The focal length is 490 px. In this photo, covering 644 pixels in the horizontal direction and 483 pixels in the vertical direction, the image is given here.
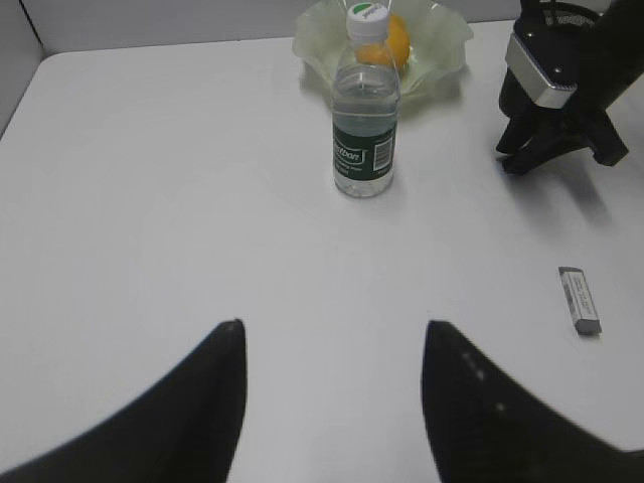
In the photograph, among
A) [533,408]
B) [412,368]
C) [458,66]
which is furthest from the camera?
[458,66]

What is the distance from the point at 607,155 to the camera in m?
0.390

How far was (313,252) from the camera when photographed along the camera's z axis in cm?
43.8

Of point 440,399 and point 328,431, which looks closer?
point 440,399

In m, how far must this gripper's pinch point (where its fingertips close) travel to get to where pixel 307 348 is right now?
0.263

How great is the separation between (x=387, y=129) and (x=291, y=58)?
11.17 inches

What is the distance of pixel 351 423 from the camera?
13.35 inches

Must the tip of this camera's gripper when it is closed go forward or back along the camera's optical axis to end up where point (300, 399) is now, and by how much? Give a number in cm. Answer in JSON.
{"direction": "forward", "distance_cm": 23.1}

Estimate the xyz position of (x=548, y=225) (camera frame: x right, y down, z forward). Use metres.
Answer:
(0.206, 0.001, 0.452)

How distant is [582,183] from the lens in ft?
1.598

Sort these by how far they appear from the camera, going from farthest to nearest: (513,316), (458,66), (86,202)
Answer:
(458,66) → (86,202) → (513,316)

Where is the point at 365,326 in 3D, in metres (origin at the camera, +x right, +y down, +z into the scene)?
(0.034, 0.080, 0.388)

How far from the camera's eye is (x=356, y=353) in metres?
0.373

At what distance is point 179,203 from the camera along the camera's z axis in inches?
18.96

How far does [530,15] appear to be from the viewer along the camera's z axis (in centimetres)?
41.4

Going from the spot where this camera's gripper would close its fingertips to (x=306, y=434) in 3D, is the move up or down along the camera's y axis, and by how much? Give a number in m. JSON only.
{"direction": "down", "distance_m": 0.106}

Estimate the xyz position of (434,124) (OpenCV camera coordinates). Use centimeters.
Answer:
(12.5, -11.2, 55.4)

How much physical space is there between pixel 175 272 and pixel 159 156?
0.522 feet

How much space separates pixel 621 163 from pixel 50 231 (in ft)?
1.833

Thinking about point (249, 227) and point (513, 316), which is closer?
point (513, 316)

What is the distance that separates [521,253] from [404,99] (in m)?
0.227

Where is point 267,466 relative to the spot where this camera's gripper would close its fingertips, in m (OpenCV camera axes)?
(-0.038, 0.121, 0.202)

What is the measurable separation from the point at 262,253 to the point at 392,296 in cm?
12.1

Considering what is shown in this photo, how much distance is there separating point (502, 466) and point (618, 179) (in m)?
0.503

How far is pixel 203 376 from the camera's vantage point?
3.54 inches

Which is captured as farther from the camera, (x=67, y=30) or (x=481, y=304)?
(x=67, y=30)

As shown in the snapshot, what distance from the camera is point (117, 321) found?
0.396m
